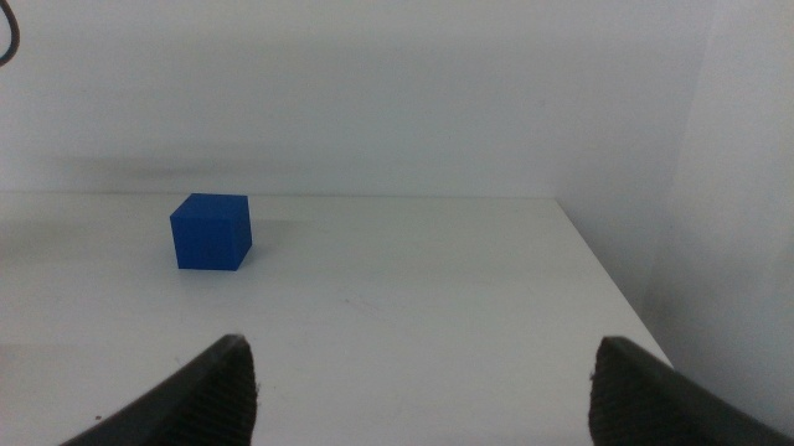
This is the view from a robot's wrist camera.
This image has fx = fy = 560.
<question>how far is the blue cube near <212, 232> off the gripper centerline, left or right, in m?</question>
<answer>Left by 0.164 metres</answer>
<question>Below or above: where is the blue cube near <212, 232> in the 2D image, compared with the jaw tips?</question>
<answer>Above</answer>
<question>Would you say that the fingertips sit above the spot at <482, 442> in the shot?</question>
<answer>Yes</answer>
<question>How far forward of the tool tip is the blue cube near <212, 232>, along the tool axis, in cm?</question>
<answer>~34.6 centimetres</answer>
